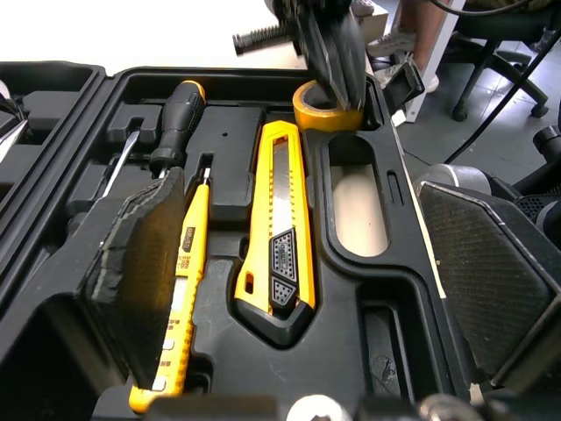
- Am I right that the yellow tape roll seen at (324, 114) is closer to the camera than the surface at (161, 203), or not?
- No
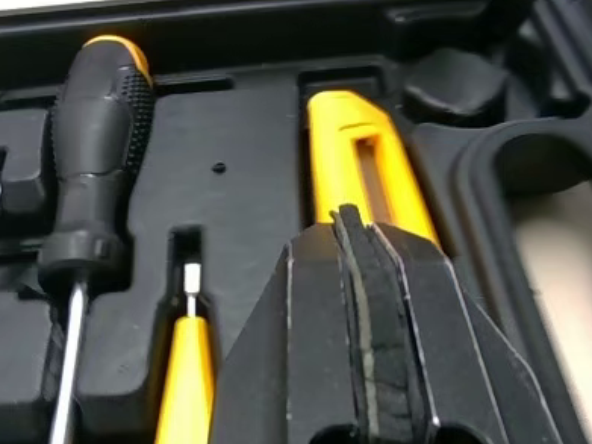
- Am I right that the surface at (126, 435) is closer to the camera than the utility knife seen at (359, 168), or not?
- Yes
